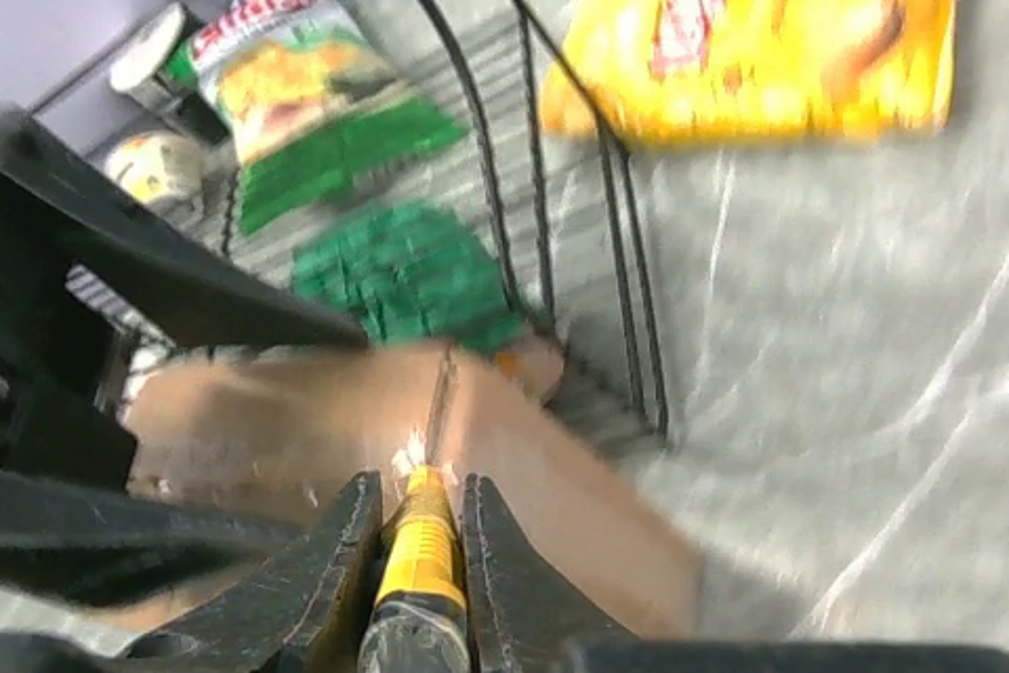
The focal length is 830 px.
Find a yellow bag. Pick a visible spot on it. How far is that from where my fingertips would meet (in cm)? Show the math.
Where the fingertips would meet: pixel (421, 495), depth: about 14.9 cm
Yellow bag: pixel (783, 19), depth: about 46.0 cm
Ahead = object depth - fingertip depth = 46.0 - 14.9 = 31.1 cm
Right of the fingertips: about 19.2 cm
Down from the fingertips: about -22.8 cm
Distance = sqrt(ahead^2 + right^2 + down^2) = sqrt(31.1^2 + 19.2^2 + (-22.8)^2) = 43.1 cm
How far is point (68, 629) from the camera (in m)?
0.680
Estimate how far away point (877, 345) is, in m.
0.392
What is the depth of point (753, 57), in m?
0.461
